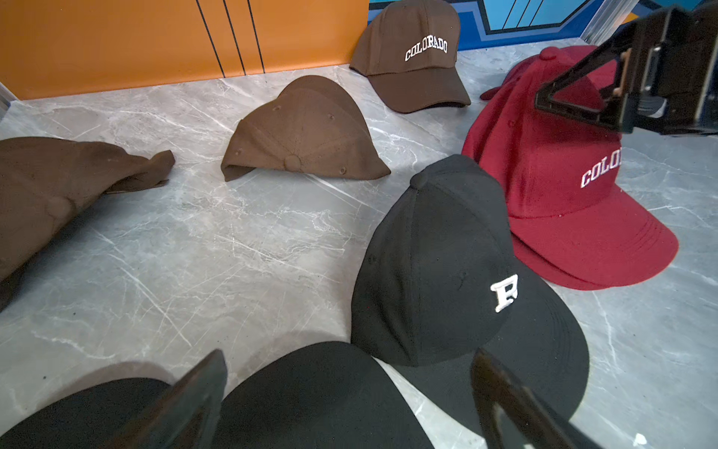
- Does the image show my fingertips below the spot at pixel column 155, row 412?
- no
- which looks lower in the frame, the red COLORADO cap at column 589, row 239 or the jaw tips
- the jaw tips
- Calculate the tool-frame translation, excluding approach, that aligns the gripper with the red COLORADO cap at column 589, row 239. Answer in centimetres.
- right by 24.8 cm, then down by 4.6 cm
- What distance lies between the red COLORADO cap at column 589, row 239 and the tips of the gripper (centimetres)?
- about 29.9 cm
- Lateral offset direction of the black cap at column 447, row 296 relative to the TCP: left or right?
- right
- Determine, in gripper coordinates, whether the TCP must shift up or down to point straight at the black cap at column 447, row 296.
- down
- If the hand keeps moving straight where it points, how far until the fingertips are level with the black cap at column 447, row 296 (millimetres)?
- about 86 mm
